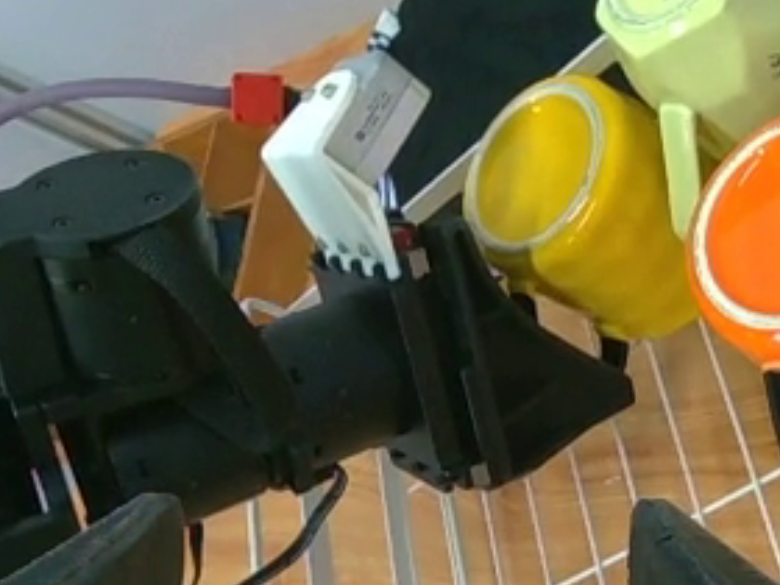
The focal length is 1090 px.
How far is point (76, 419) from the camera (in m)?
0.321
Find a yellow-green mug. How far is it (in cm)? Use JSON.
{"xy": [564, 193], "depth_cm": 40.6}
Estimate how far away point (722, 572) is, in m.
0.113
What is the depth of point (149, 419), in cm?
33.3
